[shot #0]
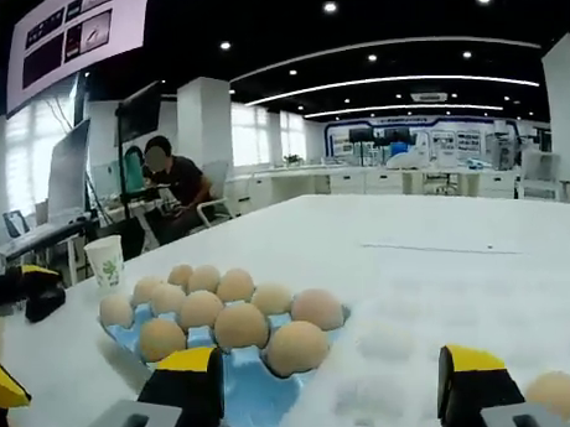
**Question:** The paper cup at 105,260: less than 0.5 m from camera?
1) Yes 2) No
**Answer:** 1

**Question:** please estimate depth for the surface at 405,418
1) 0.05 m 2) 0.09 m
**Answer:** 2

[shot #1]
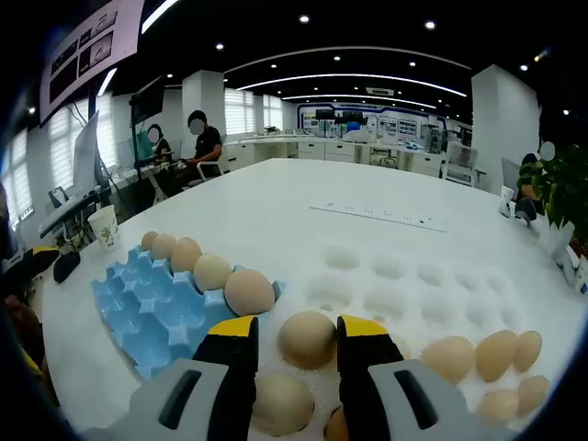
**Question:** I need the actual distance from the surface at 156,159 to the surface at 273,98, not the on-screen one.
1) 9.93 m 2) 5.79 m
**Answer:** 2

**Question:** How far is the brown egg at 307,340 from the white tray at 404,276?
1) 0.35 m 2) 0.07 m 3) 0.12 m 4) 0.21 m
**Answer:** 3

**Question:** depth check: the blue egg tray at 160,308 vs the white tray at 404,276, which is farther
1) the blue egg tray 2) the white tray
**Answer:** 2

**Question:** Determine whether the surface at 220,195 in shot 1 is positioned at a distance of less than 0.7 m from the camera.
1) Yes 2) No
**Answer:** 1

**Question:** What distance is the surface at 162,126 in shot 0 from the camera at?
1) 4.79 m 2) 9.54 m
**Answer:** 1

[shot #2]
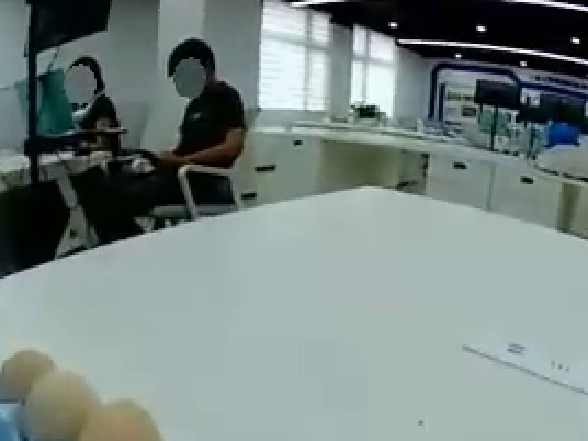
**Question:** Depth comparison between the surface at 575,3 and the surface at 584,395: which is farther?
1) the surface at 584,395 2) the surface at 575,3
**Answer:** 2

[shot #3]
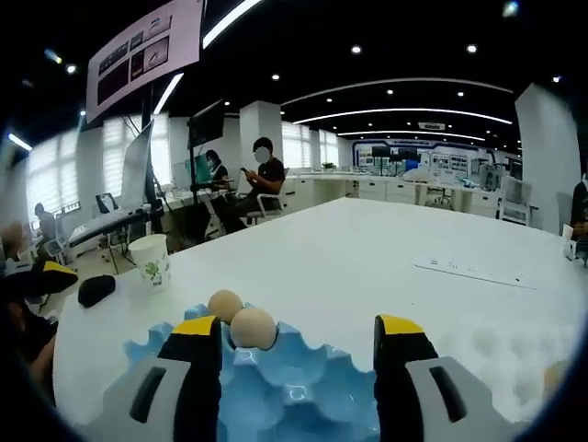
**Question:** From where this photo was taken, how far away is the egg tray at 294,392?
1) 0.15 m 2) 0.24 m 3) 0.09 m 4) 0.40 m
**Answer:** 3

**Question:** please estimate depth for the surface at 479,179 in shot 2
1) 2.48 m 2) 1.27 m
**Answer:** 1

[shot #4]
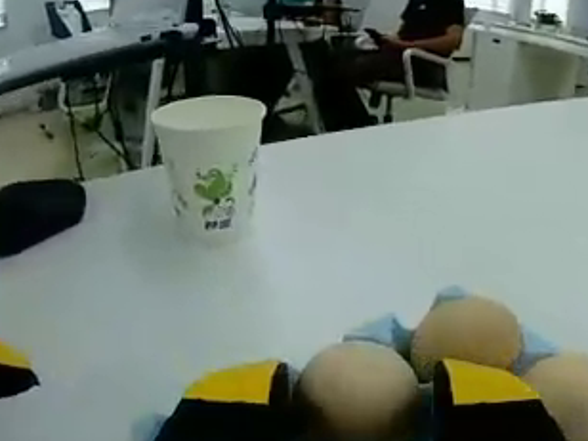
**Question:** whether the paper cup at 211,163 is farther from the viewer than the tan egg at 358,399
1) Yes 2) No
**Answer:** 1

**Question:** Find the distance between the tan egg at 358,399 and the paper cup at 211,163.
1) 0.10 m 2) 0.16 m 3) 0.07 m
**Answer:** 2

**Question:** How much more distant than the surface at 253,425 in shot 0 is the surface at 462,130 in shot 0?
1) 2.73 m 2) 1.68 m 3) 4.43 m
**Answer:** 3

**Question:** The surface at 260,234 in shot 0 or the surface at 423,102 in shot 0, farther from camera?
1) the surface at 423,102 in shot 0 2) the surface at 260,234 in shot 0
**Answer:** 1

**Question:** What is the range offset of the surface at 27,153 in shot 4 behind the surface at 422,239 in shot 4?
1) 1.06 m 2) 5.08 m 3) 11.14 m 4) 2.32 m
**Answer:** 4

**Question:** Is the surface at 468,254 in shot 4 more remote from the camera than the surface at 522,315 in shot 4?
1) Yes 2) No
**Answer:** 1

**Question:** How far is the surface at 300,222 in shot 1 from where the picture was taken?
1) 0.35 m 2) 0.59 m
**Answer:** 1

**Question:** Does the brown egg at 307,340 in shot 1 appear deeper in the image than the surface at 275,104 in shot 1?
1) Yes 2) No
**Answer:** 2

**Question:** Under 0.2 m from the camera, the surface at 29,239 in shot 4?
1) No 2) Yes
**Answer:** 1

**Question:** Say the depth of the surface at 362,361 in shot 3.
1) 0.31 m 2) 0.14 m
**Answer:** 2

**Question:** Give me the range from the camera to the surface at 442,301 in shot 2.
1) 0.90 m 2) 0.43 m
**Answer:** 2

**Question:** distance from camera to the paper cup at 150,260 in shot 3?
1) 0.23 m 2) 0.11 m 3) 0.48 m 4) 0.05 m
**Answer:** 1

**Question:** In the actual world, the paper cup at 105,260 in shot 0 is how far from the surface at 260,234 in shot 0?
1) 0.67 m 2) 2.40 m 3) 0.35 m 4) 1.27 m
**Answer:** 3

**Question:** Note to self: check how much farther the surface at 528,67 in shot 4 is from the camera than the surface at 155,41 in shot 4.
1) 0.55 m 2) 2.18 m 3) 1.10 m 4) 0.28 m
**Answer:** 2

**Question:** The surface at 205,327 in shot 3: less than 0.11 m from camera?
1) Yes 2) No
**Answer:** 1

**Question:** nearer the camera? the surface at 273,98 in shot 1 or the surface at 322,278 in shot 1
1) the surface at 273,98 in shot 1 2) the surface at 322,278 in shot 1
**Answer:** 2

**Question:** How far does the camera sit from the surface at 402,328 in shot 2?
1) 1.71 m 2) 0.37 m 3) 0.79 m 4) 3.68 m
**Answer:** 2

